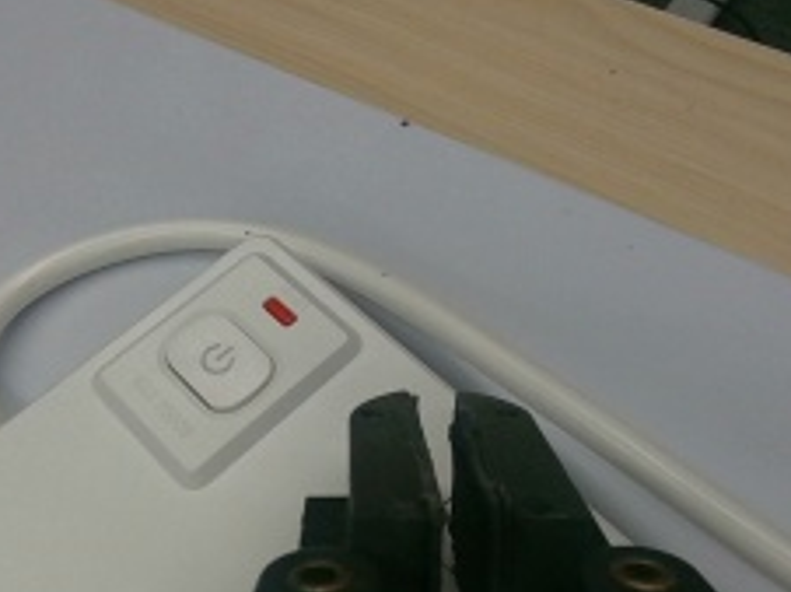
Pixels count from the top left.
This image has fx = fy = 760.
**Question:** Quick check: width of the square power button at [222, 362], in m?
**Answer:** 0.012 m

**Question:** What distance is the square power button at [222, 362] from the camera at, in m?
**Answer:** 0.127 m

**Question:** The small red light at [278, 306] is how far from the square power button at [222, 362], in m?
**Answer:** 0.014 m

